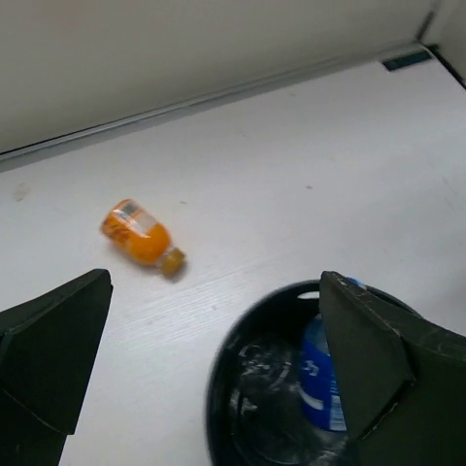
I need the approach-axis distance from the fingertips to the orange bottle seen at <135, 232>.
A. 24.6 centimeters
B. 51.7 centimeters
A.
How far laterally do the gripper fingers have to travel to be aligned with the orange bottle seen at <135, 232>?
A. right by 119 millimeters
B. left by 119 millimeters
B.
